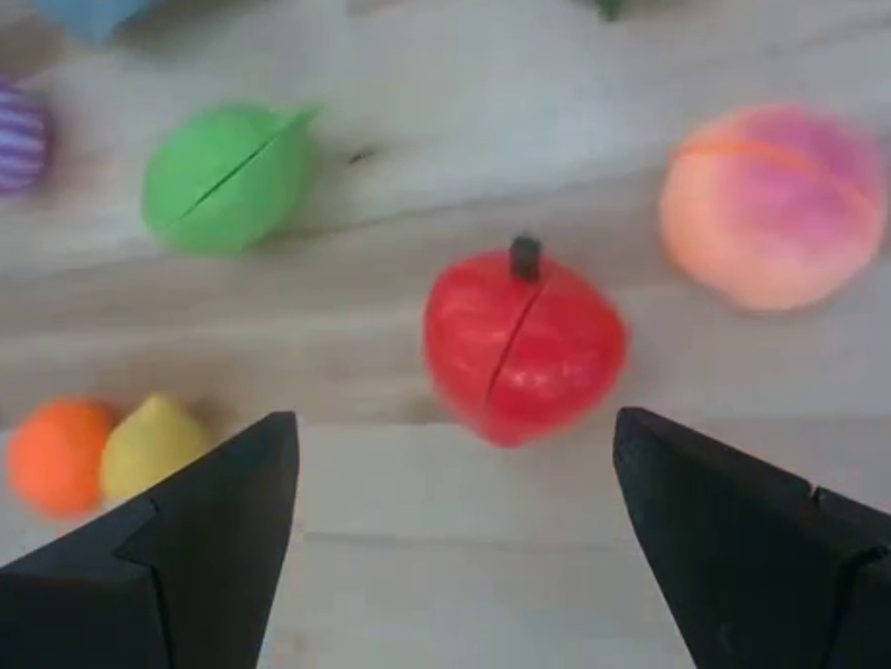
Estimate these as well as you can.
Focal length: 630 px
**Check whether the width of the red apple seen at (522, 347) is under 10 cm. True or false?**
True.

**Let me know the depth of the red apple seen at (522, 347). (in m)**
0.169 m.

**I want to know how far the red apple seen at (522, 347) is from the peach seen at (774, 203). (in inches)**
2.7 in.

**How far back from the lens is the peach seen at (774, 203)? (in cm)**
15.1 cm.

